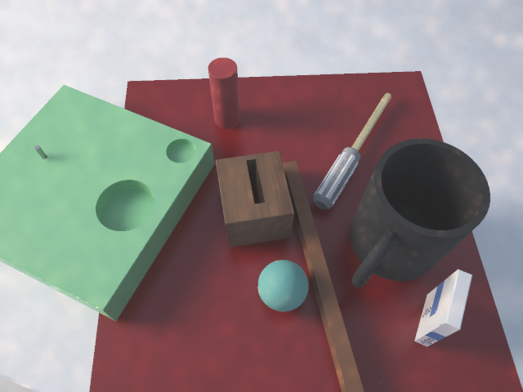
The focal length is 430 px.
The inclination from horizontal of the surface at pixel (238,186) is 0°.
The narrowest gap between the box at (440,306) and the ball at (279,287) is 0.090 m.
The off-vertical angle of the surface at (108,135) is 90°.
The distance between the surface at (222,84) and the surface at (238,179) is 0.091 m.
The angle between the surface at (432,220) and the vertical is 2°.
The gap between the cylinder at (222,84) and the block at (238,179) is 0.067 m.
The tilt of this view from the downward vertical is 29°.
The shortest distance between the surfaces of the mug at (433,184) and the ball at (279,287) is 0.034 m.
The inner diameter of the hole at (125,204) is 0.048 m.
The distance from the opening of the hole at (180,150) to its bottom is 0.008 m.
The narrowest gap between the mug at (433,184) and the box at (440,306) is 0.015 m.
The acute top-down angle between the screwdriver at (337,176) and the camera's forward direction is 30°.
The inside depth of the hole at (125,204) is 0.016 m.
